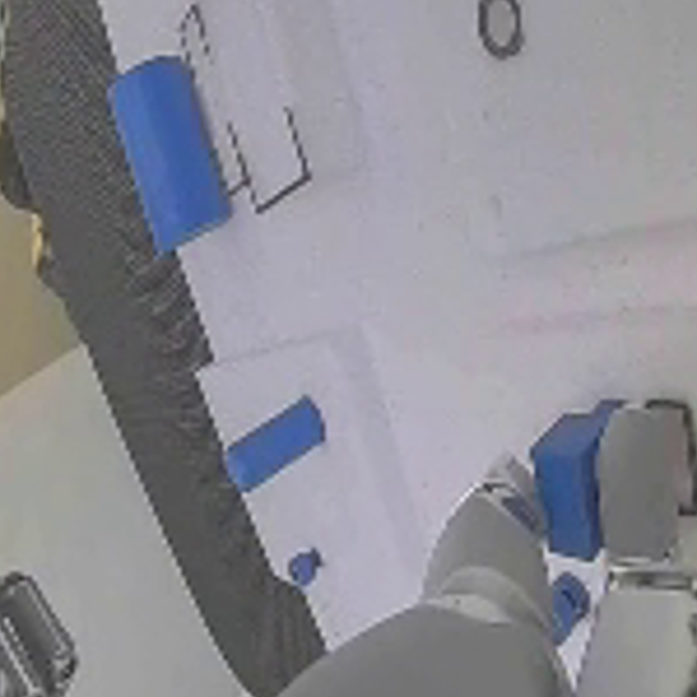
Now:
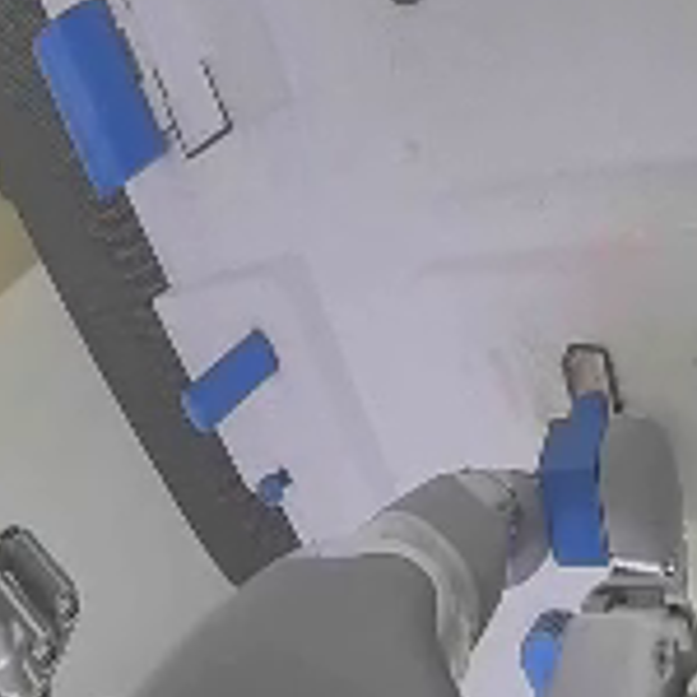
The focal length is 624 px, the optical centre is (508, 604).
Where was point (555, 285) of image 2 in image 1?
[637, 342]
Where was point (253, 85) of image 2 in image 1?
[332, 141]
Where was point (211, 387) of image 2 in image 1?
[248, 454]
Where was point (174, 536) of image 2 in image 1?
[184, 637]
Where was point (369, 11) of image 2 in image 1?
[465, 64]
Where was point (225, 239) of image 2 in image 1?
[280, 306]
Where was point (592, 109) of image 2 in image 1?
[691, 156]
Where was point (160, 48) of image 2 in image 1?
[240, 95]
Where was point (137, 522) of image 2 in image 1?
[148, 618]
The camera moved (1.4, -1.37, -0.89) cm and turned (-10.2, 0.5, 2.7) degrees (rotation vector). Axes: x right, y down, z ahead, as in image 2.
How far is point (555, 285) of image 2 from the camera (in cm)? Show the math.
In image 1: (637, 342)
Lens distortion: too large to triangulate
Depth: about 12.8 cm
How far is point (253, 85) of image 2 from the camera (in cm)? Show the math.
In image 1: (332, 141)
Lens distortion: too large to triangulate
Depth: about 13.9 cm
